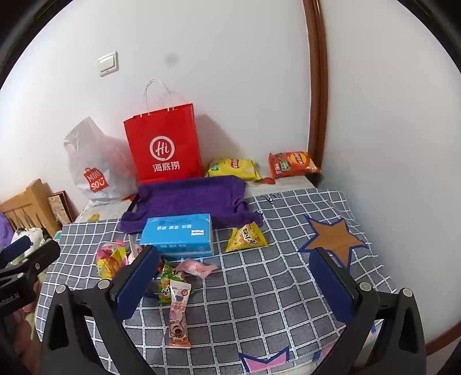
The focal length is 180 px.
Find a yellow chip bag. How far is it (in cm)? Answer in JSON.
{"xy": [233, 169], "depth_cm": 60.8}
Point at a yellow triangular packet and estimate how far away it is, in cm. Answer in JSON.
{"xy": [248, 238], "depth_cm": 35.7}
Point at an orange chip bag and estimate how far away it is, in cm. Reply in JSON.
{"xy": [292, 164], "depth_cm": 63.0}
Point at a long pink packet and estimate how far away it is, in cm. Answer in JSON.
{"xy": [179, 314], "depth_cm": 23.1}
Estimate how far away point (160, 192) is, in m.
0.567
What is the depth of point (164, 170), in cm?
55.6
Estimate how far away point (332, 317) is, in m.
0.219
